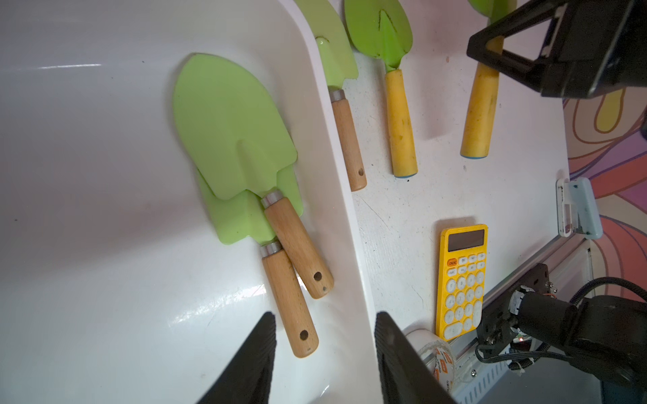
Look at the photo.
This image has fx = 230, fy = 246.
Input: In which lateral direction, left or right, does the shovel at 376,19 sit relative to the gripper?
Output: Right.
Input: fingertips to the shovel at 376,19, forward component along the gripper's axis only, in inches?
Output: 8 in.
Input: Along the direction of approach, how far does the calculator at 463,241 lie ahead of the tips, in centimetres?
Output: 17 cm.
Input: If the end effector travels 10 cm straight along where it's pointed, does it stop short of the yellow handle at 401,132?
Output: Yes.
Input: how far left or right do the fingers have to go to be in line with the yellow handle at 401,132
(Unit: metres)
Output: Right: 0.08 m.
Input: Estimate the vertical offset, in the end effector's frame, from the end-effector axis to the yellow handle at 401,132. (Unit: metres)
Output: Up: 0.04 m.
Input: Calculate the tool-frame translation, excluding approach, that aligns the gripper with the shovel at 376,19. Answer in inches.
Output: Right: 2 in, up: 5 in.
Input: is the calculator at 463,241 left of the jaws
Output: No.
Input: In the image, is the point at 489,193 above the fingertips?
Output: Yes.
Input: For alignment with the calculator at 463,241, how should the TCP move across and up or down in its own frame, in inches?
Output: Right: 7 in, down: 3 in.
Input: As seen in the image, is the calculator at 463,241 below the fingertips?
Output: No.
